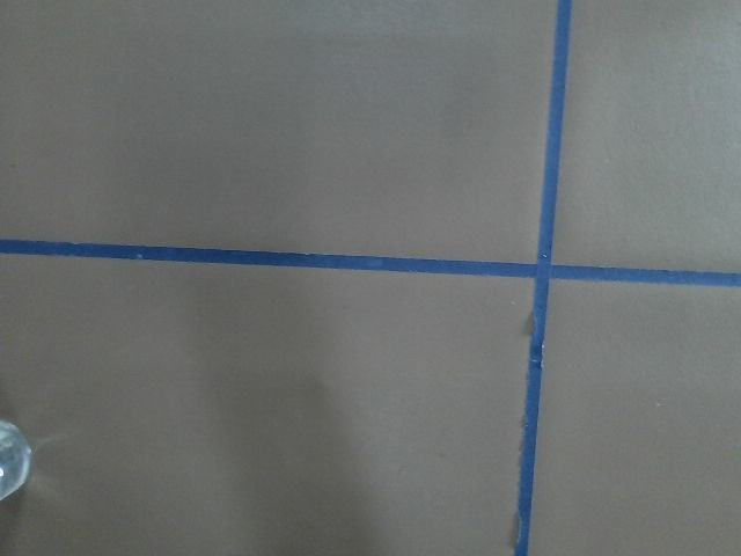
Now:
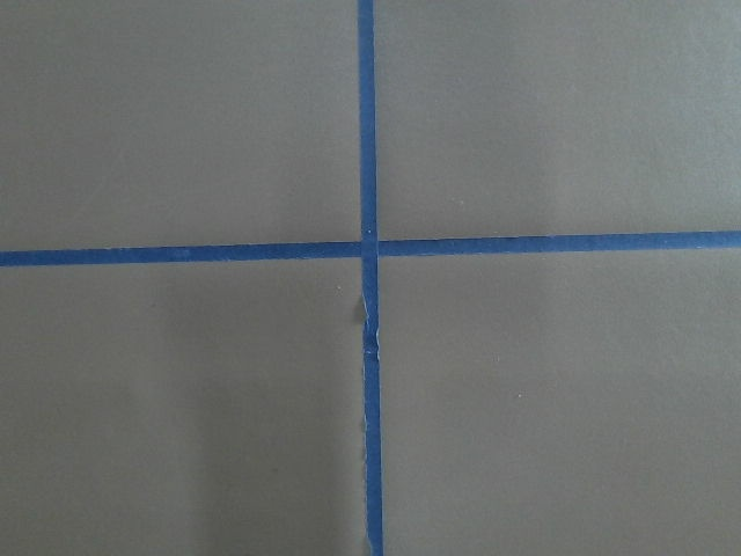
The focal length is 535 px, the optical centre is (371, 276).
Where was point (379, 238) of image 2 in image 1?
[552, 262]
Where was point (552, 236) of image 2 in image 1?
[702, 272]
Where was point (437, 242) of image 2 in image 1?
[602, 270]
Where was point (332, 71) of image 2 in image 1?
[525, 106]
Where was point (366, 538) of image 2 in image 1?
[517, 513]
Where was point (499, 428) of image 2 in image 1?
[637, 430]
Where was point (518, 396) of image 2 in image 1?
[656, 405]
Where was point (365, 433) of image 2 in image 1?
[524, 429]
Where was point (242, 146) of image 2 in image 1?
[436, 169]
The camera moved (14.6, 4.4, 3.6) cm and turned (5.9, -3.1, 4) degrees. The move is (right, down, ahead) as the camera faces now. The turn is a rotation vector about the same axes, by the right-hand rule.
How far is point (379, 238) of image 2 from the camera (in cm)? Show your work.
Same point in image 1: (552, 262)
Lens distortion: small
With the camera's turn undone = (552, 262) rotated by (-5.9, 3.1, -4) degrees = (586, 303)
Disparity in x = 586 - 379 = 207 px
Pixels from centre = 586 - 371 = 215 px
Depth = (focal length · move right - pixels from centre · move ahead) / disparity = (535 · 14.6 - 215 · 3.6) / 207 = (7811 - 774) / 207 = 7037 / 207 = 34.0 cm
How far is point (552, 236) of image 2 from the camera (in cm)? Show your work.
Same point in image 1: (702, 272)
Lens distortion: small
With the camera's turn undone = (702, 272) rotated by (-5.9, 3.1, -4) degrees = (745, 303)
Disparity in x = 745 - 552 = 193 px
Pixels from centre = 745 - 371 = 374 px
Depth = (focal length · move right - pixels from centre · move ahead) / disparity = (535 · 14.6 - 374 · 3.6) / 193 = (7811 - 1346.4) / 193 = 6464.6 / 193 = 33.5 cm
